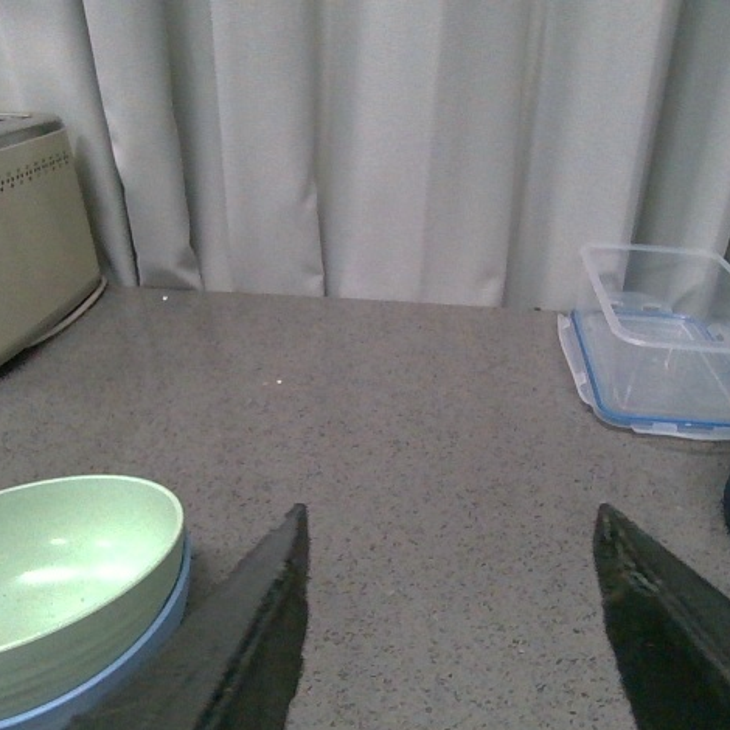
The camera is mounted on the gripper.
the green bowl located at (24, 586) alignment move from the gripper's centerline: 19.4 cm left and 17.7 cm down
